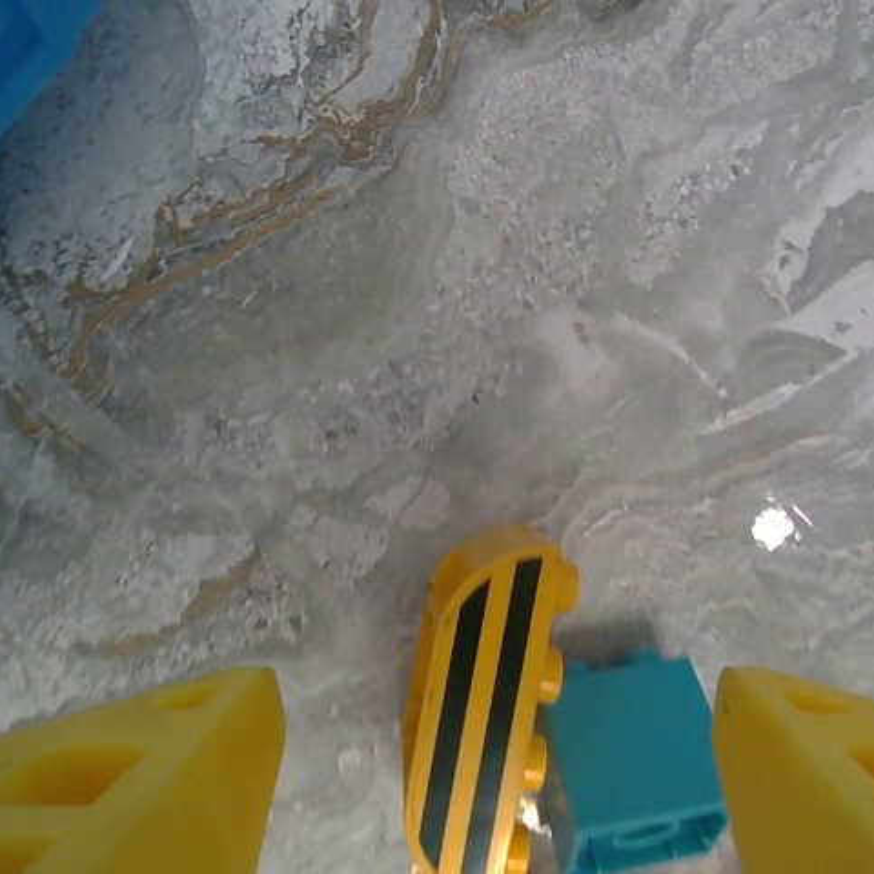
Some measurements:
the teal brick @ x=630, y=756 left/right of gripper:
right
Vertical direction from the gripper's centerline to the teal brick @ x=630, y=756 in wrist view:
down
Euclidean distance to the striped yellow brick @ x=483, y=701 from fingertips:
1 inch
